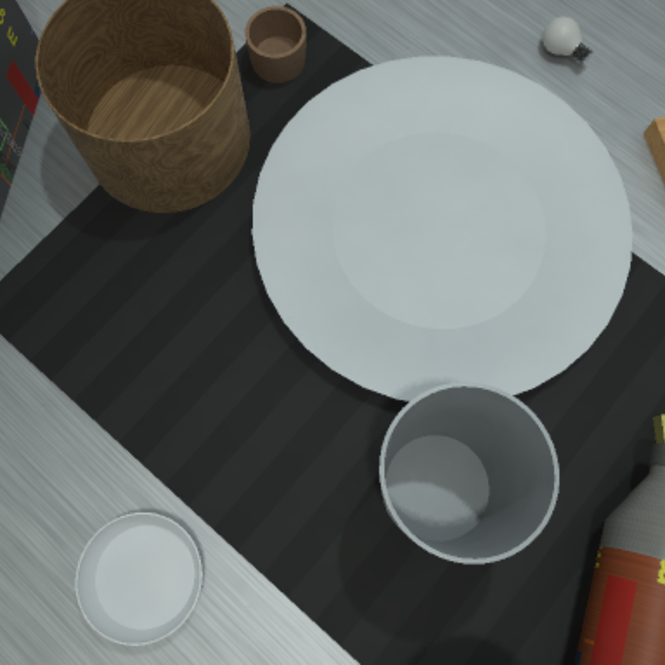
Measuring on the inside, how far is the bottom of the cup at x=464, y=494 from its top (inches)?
Roughly 5 inches.
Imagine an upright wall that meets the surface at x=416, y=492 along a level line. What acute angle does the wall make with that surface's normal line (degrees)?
Roughly 0 degrees.
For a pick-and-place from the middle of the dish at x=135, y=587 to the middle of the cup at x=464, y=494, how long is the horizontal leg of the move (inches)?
Roughly 8 inches.
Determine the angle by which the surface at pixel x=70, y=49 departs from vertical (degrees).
Roughly 0 degrees.
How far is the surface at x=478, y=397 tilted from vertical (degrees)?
Roughly 5 degrees.
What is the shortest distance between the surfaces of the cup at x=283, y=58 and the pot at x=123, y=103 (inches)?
Roughly 1 inch.
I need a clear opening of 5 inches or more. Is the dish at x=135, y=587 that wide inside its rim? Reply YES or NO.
NO.
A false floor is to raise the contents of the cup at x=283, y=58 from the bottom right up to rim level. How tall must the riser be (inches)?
Roughly 1 inch.
